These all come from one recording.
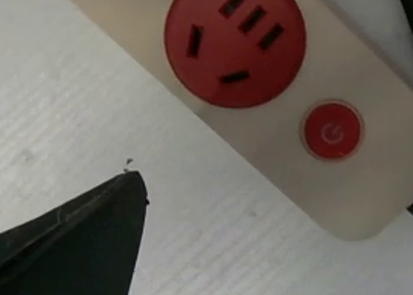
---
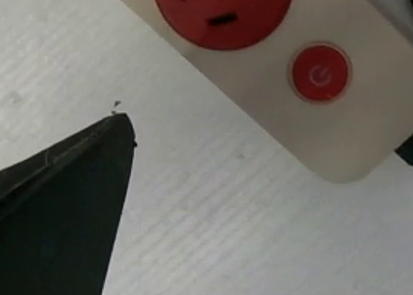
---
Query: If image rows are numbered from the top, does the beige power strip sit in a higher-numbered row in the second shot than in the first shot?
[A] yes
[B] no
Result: B
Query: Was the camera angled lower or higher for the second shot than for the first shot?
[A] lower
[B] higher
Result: A
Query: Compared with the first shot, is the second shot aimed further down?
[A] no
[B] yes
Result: B
